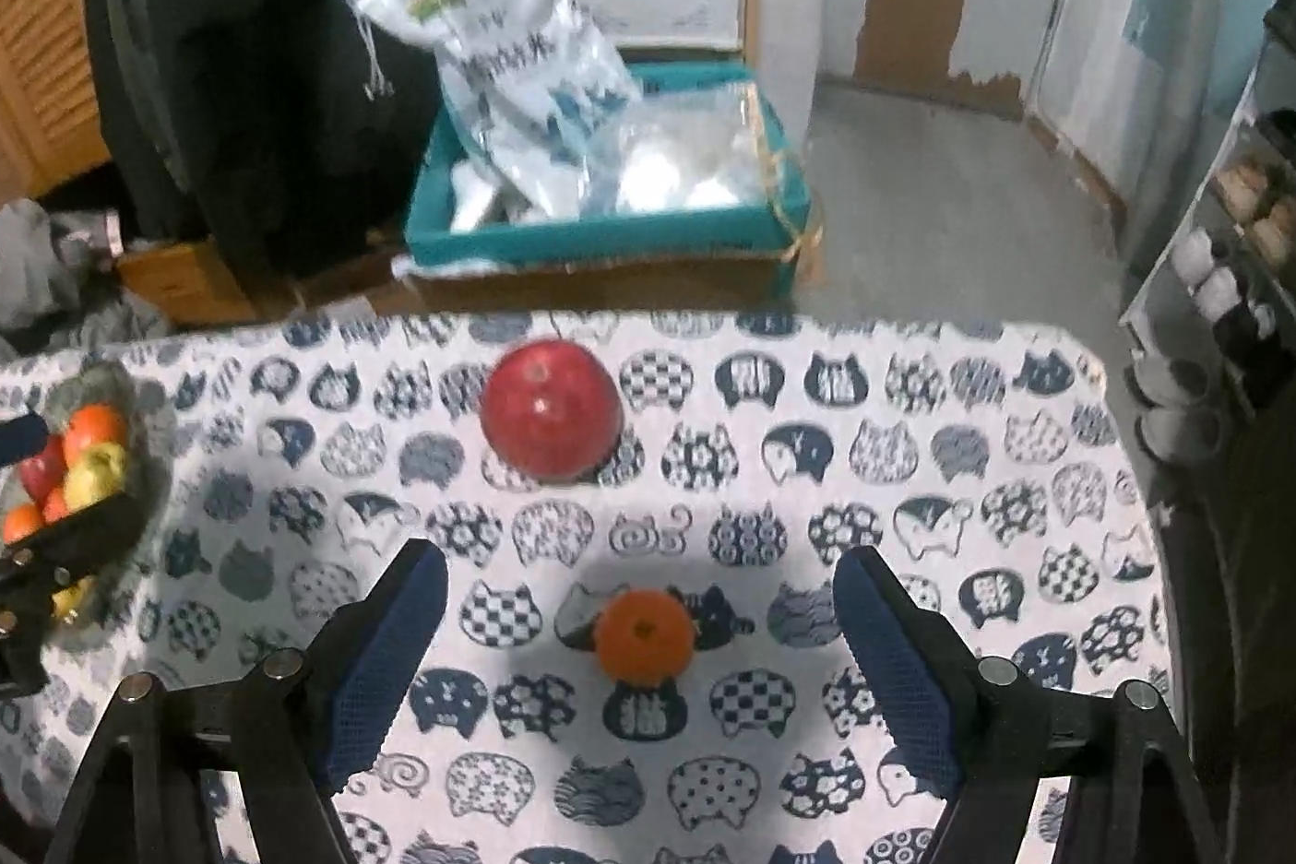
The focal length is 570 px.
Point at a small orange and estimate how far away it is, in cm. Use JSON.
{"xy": [647, 632], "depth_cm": 23.0}
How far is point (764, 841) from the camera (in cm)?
19.6
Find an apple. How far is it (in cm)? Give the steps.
Pixel: (549, 407)
Endpoints: (501, 361), (602, 462)
Span in pixels = sqrt((602 - 501)^2 + (462 - 361)^2) = 143 px
Actual span: about 7.0 cm
Distance from the camera = focal length * actual span / span in pixels = 570 * 7.0 / 143 = 27.9 cm
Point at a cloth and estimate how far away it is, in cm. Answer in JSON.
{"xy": [718, 835], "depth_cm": 19.9}
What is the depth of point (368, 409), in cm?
32.8
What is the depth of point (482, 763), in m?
0.224
